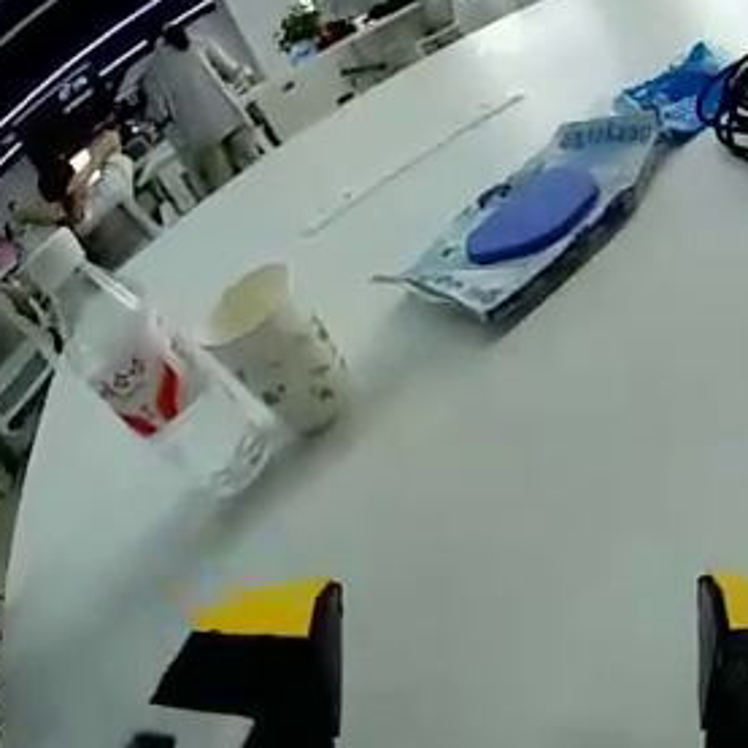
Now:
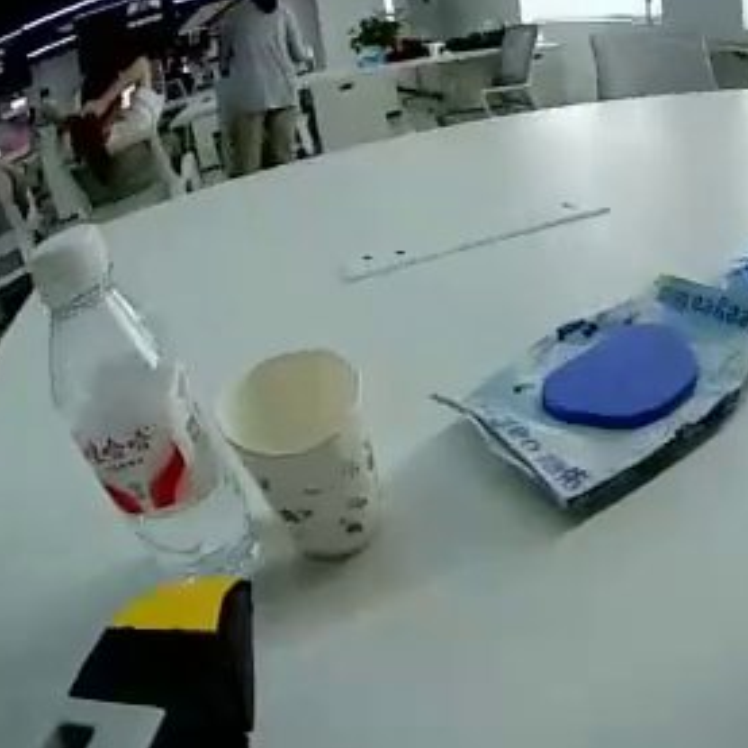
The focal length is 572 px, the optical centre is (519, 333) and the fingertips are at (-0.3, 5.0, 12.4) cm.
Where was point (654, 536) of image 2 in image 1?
[570, 320]
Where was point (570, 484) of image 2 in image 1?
[488, 300]
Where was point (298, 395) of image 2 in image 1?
[248, 297]
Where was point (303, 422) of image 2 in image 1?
[251, 311]
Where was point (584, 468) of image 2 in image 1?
[501, 287]
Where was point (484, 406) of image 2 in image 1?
[417, 272]
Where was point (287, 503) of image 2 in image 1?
[263, 385]
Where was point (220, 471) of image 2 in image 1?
[208, 379]
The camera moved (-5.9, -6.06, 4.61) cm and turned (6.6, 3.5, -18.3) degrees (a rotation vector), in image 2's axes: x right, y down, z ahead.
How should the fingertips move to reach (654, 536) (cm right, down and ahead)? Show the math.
Same point in image 1: (570, 320)
Lens distortion: too large to triangulate
Depth ~ 25.0 cm
Right of the camera ~ 6.3 cm
Down from the camera ~ 9.5 cm
Offset = (right, down, depth) - fingertips = (6.3, 9.5, 25.0) - (-0.3, 5.0, 12.4) = (6.6, 4.5, 12.6) cm
If I closed now, would that point be between the fingertips? no
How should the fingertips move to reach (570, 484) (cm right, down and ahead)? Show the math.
Same point in image 1: (488, 300)
Lens distortion: small
With the camera's turn undone = (488, 300) rotated by (-6.6, -3.5, 18.3) degrees = (455, 351)
Shift in y = 351 - 484 = -133 px
Pixels from centre = 351 - 333 = 18 px
Depth = (focal length * move down - pixels from centre * move ahead) / shift = (572 * (-6.06) - 18 * 4.61) / (-133) = (-3466.32 - 82.98) / (-133) = -3549.3 / (-133) = 26.7 cm
Right of the camera ~ 2.5 cm
Down from the camera ~ 7.2 cm
Offset = (right, down, depth) - fingertips = (2.5, 7.2, 26.7) - (-0.3, 5.0, 12.4) = (2.8, 2.2, 14.3) cm
If I closed now, would that point be between the fingertips? no
